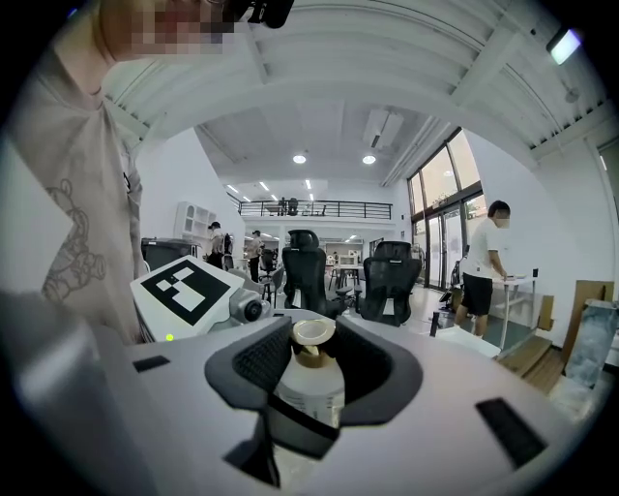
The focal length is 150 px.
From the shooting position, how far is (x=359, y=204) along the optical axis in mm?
6287

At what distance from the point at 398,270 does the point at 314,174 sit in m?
6.120

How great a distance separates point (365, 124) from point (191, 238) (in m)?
5.910

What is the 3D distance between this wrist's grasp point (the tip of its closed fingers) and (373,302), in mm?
1389

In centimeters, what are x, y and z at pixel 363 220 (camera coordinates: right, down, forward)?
(214.9, -113.7, 601.7)

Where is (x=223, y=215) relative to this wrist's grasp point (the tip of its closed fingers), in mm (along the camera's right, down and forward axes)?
(-2480, -934, 3583)

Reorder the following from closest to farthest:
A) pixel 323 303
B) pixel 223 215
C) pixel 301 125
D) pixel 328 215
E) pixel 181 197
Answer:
pixel 323 303 < pixel 181 197 < pixel 223 215 < pixel 301 125 < pixel 328 215

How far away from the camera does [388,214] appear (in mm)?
5973

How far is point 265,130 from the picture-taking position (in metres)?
4.417

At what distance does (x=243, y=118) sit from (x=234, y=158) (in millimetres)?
2420

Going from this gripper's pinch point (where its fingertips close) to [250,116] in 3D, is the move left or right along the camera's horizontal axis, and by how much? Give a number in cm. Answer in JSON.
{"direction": "left", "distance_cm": 212.8}

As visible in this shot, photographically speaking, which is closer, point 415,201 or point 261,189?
point 415,201

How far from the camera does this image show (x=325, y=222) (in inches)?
247.22

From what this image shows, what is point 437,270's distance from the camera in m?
3.576

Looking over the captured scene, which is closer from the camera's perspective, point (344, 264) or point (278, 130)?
point (344, 264)

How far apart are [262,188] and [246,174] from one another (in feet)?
3.431

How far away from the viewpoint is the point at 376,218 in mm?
5959

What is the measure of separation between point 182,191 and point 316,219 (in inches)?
193.94

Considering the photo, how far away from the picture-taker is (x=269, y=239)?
6.664 metres

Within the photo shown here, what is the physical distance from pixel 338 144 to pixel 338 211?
9.061 ft

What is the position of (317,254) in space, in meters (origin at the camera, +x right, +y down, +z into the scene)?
(0.038, 0.056, 1.121)

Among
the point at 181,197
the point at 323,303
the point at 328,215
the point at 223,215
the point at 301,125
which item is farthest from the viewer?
the point at 328,215

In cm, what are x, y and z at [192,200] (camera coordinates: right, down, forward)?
(-250.8, -98.3, 248.9)

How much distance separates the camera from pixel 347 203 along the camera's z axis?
251.71 inches

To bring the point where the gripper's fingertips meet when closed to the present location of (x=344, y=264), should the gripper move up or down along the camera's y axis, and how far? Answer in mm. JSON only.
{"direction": "down", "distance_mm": 355}

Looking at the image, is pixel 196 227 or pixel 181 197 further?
pixel 196 227

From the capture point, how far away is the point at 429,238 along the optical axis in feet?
13.273
